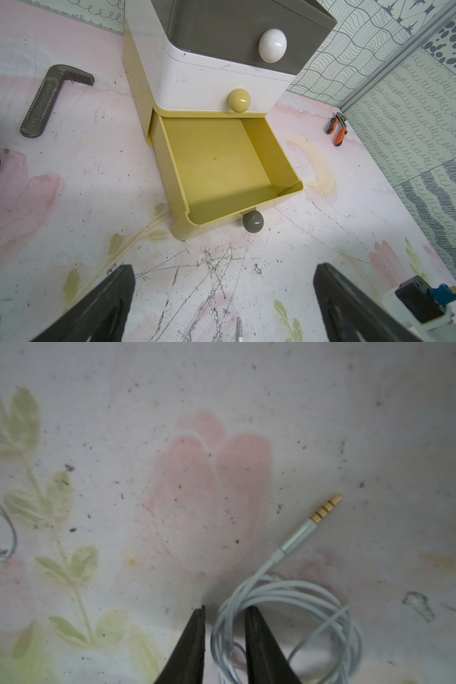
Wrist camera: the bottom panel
what is distance between point <338, 552> and the gold-tipped jack near <298, 535>
Answer in a sentence.
Answer: The distance is about 0.7 inches.
Looking at this photo, what's the depth of the gold-tipped jack near <298, 535>? Tell me briefly.
Answer: 3.3 inches.
How far is point <161, 437> to point <157, 354>? Answer in a sentence.
Answer: I get 1.0 inches.
Distance of point <161, 437> from the lens? Tell me briefly.
Answer: Roughly 3.0 inches.
How far is point <225, 431> from me, looking through this camera? Answer in a sentence.
Answer: That's 2.9 inches.
Guess how far point <77, 609> is from the lens. Tell me briefly.
Answer: 4.3 inches, roughly.
Checking: how far is point <157, 354> from my camera right now? Tell me briefly.
Answer: About 2.7 inches from the camera.
In this picture, how far from the camera is point <338, 552>? Tell me briefly.
Answer: Estimated at 3.3 inches.
